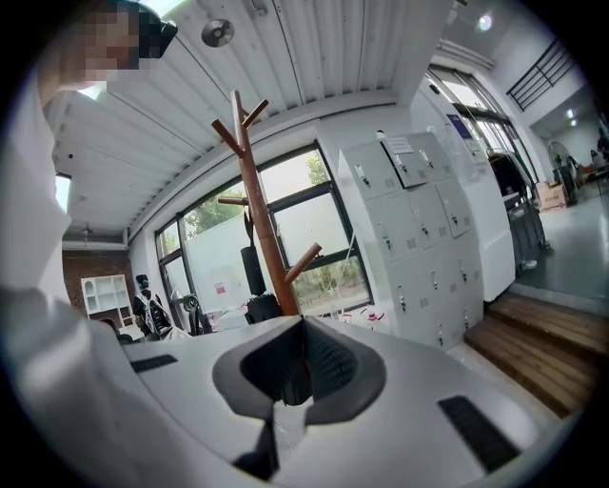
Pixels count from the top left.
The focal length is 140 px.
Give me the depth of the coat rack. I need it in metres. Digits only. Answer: 0.26
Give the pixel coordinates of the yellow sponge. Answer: Not visible
